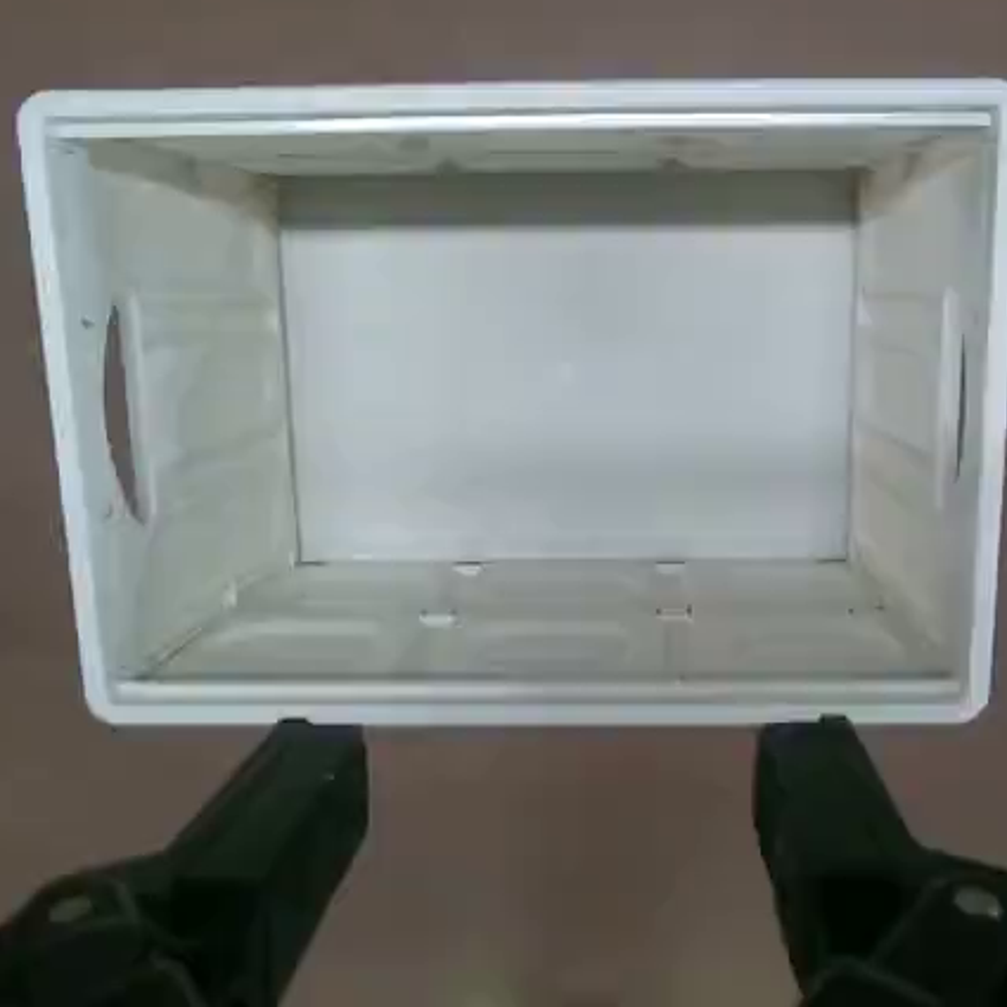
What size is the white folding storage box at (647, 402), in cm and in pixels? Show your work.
True size ≈ 40.8 cm
Edges: (52, 406), (1005, 400)
Apparent size = sqrt((1005 - 52)^2 + (406 - 400)^2) = 953 px
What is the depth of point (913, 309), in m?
0.479
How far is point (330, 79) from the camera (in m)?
0.584
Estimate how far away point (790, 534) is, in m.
0.604
